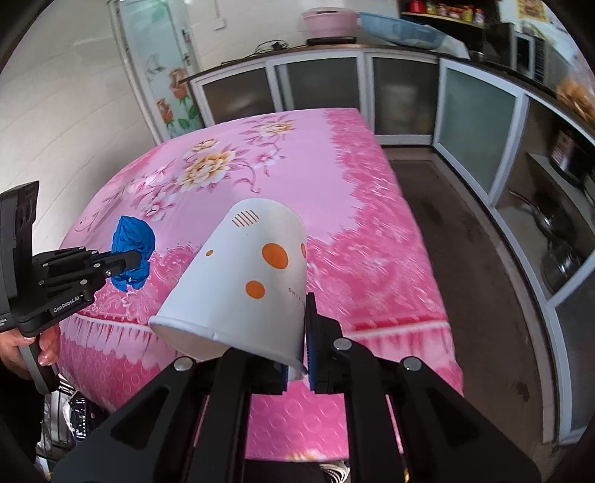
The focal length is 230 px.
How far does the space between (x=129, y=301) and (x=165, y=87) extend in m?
2.229

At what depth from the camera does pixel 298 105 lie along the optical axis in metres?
1.075

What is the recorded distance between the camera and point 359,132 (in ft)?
1.552

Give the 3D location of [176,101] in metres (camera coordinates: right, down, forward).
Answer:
(-1.177, -1.369, 1.697)

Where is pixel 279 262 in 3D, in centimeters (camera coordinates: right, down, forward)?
(-0.9, 1.0, 11.0)

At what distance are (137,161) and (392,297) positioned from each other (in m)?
0.822

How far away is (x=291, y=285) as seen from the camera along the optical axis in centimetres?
10.7

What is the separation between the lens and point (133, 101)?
1300mm

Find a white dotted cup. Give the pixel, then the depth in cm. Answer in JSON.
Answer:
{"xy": [245, 282], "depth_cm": 9.3}

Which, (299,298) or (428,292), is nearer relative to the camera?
(299,298)

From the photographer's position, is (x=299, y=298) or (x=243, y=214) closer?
(x=299, y=298)

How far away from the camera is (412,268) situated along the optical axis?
0.770 feet

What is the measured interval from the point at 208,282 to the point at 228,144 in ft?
1.692

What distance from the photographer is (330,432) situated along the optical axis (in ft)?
0.478

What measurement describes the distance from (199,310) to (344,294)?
0.562 feet

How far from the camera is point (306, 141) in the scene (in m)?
0.458

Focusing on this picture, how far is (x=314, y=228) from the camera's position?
290 millimetres

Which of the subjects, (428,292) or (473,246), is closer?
(428,292)
